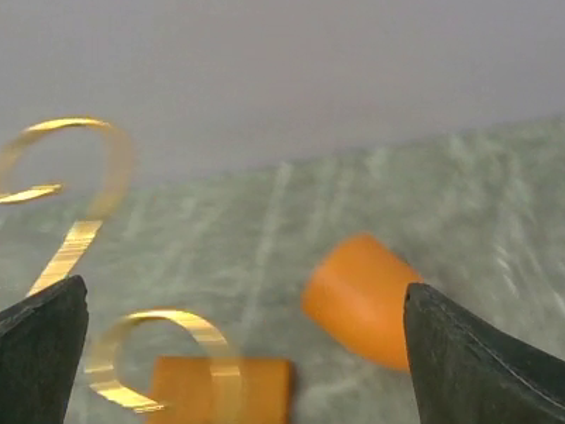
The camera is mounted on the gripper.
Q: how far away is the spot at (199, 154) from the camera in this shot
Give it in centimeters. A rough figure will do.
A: 60 centimeters
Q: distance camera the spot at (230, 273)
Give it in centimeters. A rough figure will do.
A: 57 centimeters
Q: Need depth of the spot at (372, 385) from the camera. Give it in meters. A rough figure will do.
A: 0.49 meters
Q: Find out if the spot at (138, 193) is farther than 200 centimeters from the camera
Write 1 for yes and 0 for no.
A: 0
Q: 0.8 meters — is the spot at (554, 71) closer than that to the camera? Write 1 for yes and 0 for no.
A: 1
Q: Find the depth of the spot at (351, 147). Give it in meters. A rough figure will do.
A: 0.59 meters
